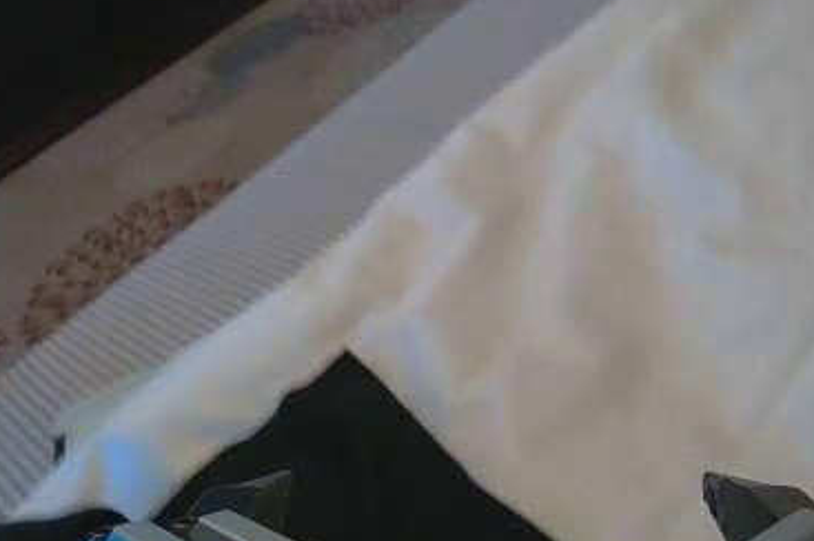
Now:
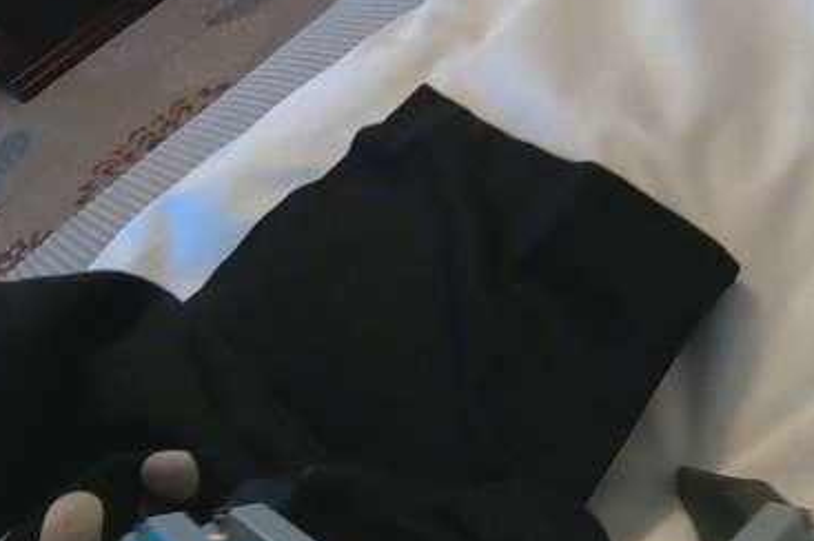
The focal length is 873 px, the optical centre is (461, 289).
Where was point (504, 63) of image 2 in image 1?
[418, 329]
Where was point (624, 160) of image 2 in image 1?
[511, 465]
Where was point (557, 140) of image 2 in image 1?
[457, 429]
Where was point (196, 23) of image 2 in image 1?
[156, 121]
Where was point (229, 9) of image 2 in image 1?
[189, 110]
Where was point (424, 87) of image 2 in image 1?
[346, 346]
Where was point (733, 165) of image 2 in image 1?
[600, 486]
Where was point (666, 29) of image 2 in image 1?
[559, 315]
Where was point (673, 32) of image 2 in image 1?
[564, 319]
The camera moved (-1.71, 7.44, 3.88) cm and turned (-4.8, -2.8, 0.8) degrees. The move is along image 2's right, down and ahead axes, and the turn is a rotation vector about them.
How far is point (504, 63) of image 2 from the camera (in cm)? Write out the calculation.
Same point in image 1: (418, 329)
Lens distortion: small
Corrected for the turn = (418, 329) rotated by (4.8, 2.8, -0.8) degrees = (461, 256)
Shift in y = 256 - 63 = 193 px
Pixels from centre = 256 - 289 = -33 px
Depth = (focal length × move down - pixels from centre × move ahead) / shift = (873 × 7.44 - (-33) × 3.88) / 193 = (6495.12 - (-128.04)) / 193 = 6623.16 / 193 = 34.3 cm
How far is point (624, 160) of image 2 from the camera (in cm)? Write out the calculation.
Same point in image 1: (511, 465)
Lens distortion: small
Corrected for the turn = (511, 465) rotated by (4.8, 2.8, -0.8) degrees = (555, 390)
Shift in y = 390 - 160 = 230 px
Pixels from centre = 390 - 289 = 101 px
Depth = (focal length × move down - pixels from centre × move ahead) / shift = (873 × 7.44 - 101 × 3.88) / 230 = (6495.12 - 391.88) / 230 = 6103.24 / 230 = 26.5 cm
